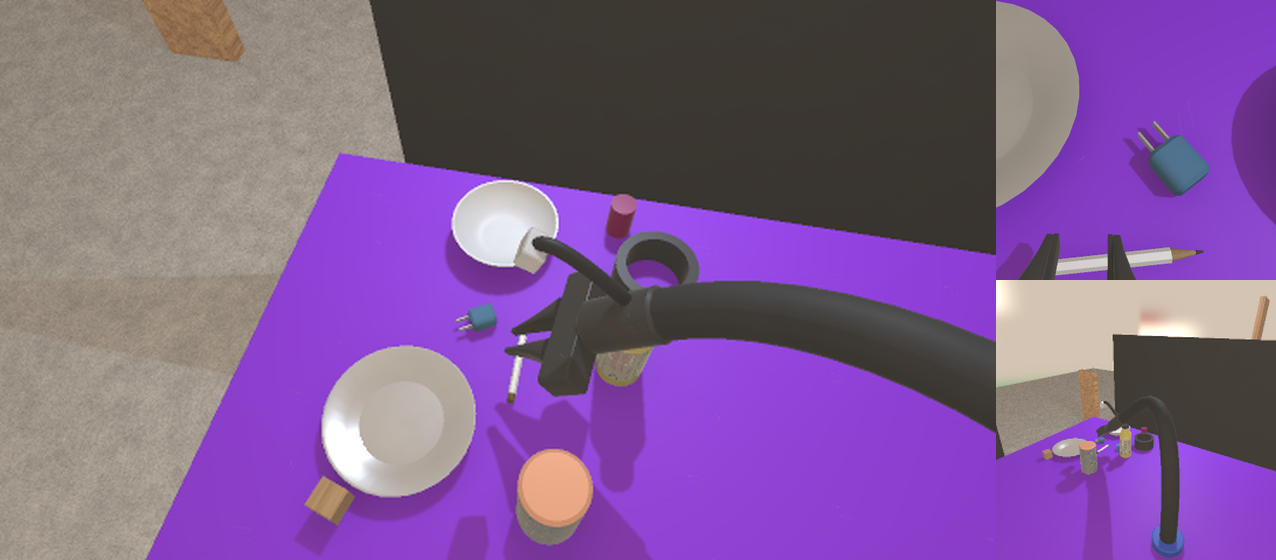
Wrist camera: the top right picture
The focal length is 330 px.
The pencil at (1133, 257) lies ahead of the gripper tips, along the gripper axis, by 41 millimeters.
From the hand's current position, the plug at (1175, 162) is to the right.
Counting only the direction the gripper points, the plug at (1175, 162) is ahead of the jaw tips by 70 millimeters.
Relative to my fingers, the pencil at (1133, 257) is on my right.
